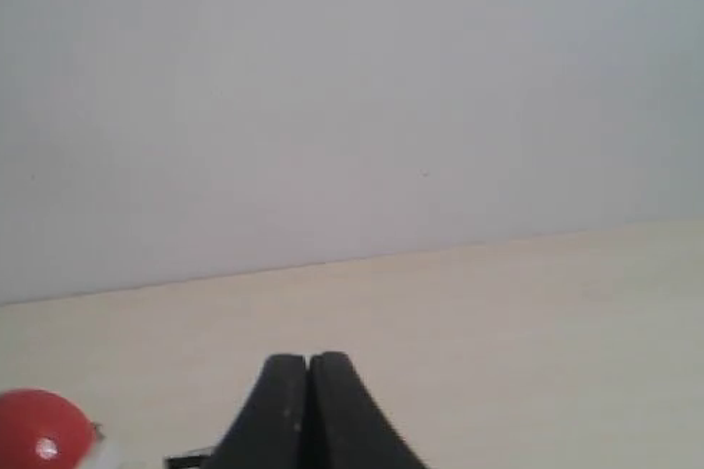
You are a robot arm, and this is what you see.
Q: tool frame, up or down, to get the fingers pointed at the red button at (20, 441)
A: down
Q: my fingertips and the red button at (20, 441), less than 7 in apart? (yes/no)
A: no
